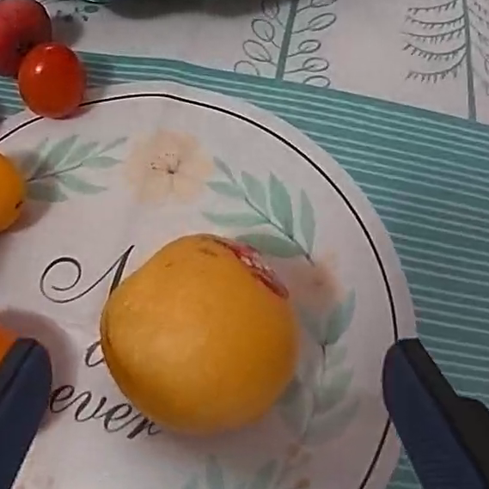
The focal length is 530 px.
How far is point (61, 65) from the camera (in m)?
0.187
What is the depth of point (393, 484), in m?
0.143
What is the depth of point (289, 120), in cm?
19.7
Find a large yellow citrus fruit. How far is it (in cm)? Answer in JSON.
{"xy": [198, 332], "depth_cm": 12.2}
